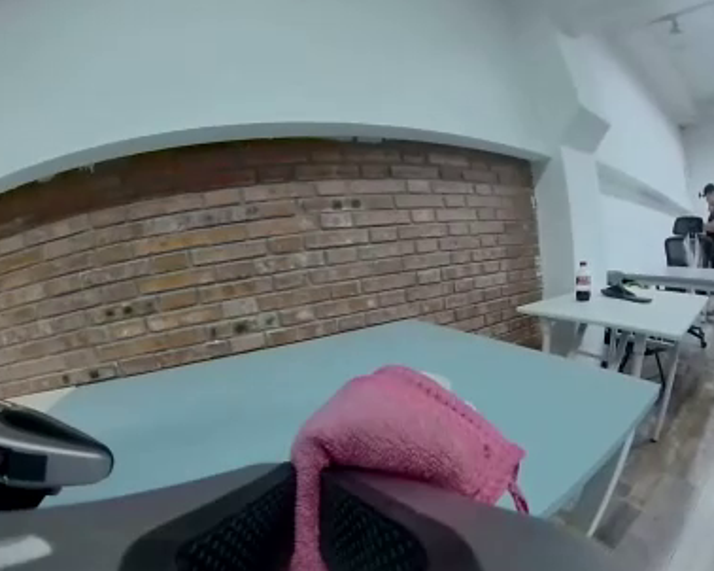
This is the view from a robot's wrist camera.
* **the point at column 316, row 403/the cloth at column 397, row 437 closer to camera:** The cloth at column 397, row 437.
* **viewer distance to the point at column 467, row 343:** 70.4 centimetres.
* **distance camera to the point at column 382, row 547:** 6.0 centimetres.
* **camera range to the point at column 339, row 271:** 95.7 centimetres.
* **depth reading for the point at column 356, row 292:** 98.1 centimetres.
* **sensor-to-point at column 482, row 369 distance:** 53.6 centimetres.
